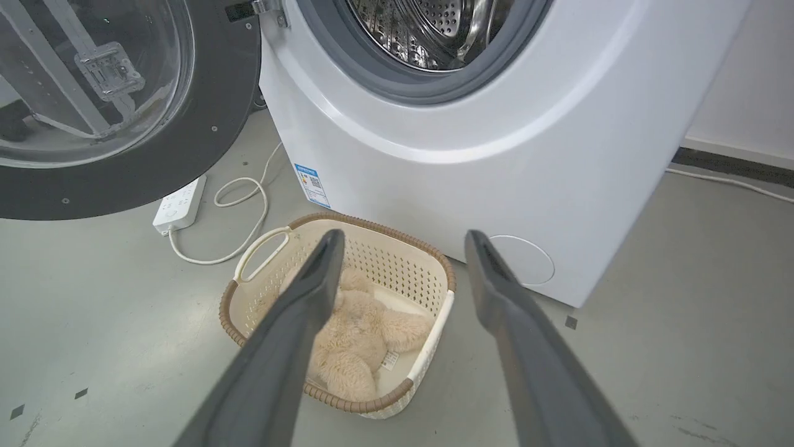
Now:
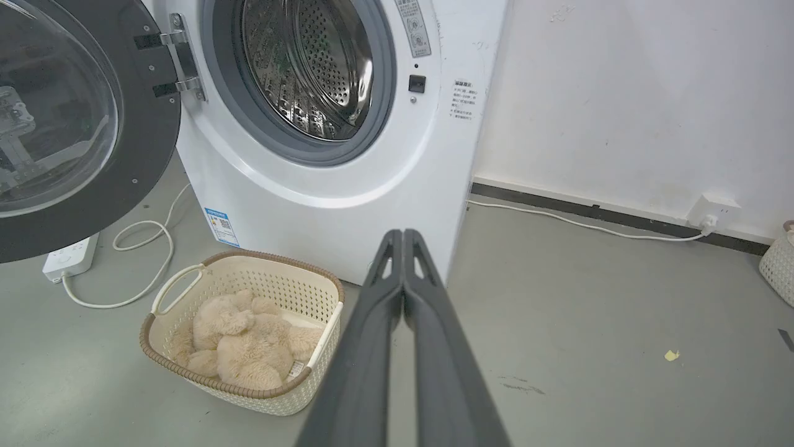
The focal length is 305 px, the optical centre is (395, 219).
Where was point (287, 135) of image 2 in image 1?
[382, 65]
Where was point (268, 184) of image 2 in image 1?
[360, 133]
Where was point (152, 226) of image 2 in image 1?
[249, 183]
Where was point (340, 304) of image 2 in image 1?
[450, 294]
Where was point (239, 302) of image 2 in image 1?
hidden
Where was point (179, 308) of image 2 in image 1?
[264, 276]
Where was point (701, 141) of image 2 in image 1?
out of view
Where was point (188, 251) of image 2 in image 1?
[281, 211]
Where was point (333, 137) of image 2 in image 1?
[446, 62]
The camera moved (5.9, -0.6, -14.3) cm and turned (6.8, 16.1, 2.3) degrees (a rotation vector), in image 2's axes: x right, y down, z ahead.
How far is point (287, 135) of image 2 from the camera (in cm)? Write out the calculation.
Same point in image 1: (382, 65)
Lens distortion: small
With the camera's turn undone = (382, 65) rotated by (-6.8, -16.1, -2.3) degrees = (290, 104)
Disparity in y = 104 - 135 = -31 px
Pixels from centre = 104 - 219 = -115 px
Depth = (focal length * move down - pixels from centre * move ahead) / disparity = (305 * (-0.6) - (-115) * (-14.3)) / (-31) = (-183 - 1644.5) / (-31) = -1827.5 / (-31) = 59.0 cm
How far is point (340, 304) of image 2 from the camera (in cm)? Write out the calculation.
Same point in image 1: (450, 294)
Lens distortion: small
With the camera's turn undone = (450, 294) rotated by (-6.8, -16.1, -2.3) degrees = (368, 332)
Disparity in x = 368 - 340 = 28 px
Pixels from centre = 368 - 395 = -27 px
Depth = (focal length * move right - pixels from centre * move ahead) / disparity = (305 * 5.9 - (-27) * (-14.3)) / 28 = (1799.5 - 386.1) / 28 = 1413.4 / 28 = 50.5 cm
